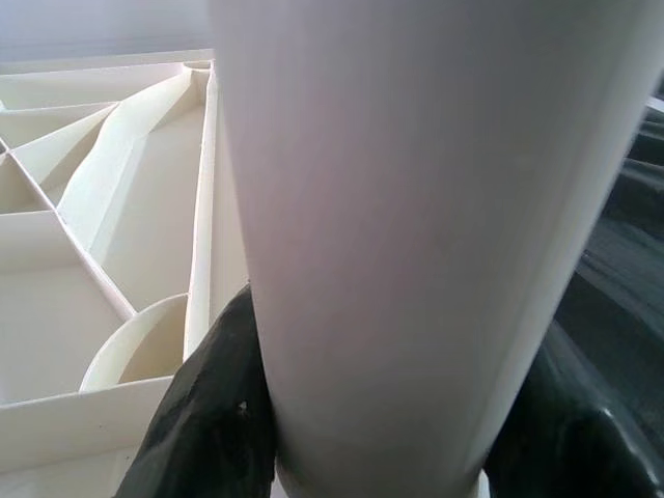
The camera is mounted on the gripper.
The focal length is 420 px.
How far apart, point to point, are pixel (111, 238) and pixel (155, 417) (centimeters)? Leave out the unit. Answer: 16.9
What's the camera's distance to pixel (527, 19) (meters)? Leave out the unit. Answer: 0.042
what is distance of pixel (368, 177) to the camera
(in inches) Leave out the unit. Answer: 2.0
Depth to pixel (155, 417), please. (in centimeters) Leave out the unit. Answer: 5.8
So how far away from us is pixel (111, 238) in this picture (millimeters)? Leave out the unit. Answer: 204
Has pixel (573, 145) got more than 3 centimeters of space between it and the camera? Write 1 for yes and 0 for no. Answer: 1
